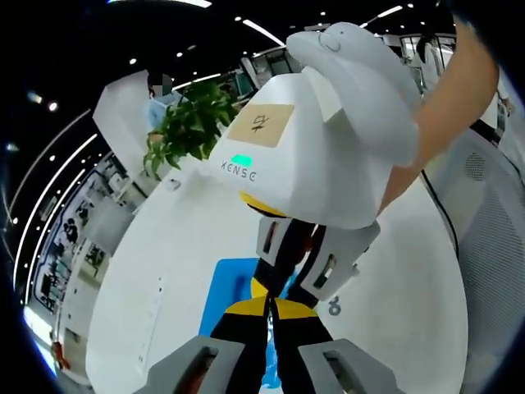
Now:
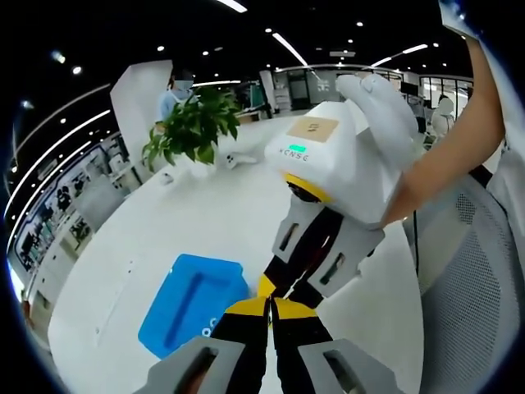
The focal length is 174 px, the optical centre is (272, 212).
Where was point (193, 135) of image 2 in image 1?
[194, 133]
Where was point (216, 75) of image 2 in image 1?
[194, 73]
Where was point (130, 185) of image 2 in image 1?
[134, 199]
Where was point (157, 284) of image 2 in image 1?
[196, 296]
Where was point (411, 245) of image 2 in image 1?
[438, 205]
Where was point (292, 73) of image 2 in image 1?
[270, 55]
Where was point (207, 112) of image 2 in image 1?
[203, 108]
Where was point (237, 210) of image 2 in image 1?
hidden
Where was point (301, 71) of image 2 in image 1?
[279, 51]
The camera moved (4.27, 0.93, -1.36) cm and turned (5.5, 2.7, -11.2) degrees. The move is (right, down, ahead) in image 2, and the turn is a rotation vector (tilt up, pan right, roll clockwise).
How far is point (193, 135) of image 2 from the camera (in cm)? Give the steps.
In image 1: (194, 133)
Lens distortion: too large to triangulate
Depth by eye ≈ 47.5 cm
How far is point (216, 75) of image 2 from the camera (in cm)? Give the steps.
In image 1: (194, 73)
Lens distortion: too large to triangulate
Depth by eye ≈ 368.9 cm
